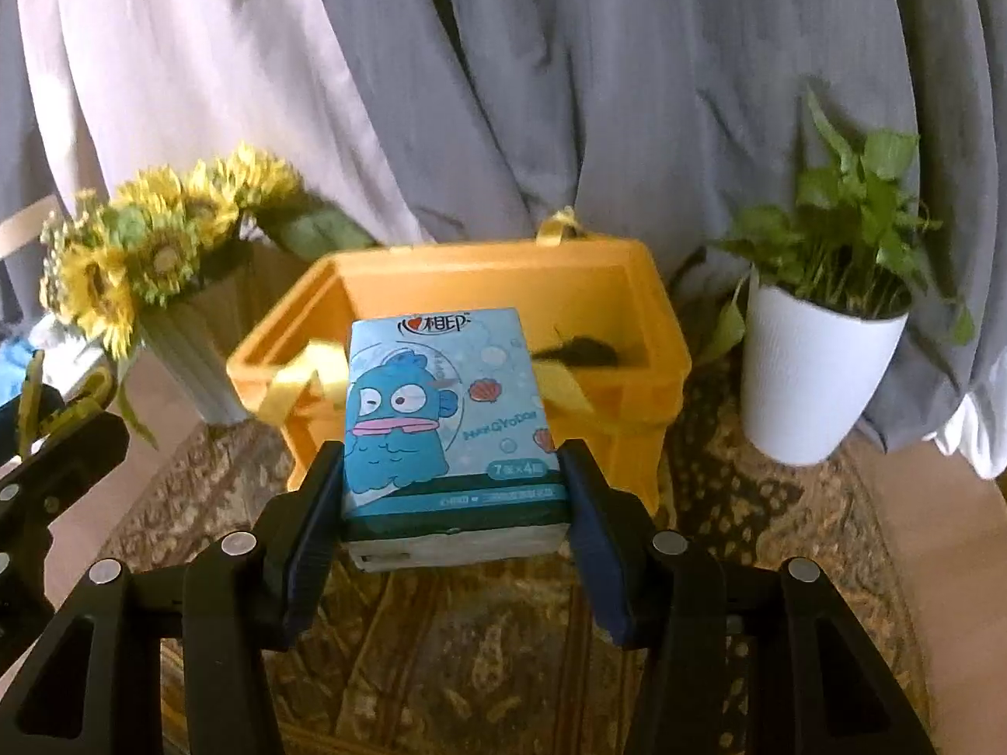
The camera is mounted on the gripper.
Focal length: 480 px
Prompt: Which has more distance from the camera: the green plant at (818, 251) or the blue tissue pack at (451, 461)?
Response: The green plant is farther.

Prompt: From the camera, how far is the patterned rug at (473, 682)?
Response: Its depth is about 23.0 centimetres.

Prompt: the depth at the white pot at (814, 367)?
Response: Around 26.4 centimetres.

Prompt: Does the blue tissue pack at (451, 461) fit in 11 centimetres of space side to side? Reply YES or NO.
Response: YES.

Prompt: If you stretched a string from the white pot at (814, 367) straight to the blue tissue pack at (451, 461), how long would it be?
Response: Straight line: 29.8 centimetres.

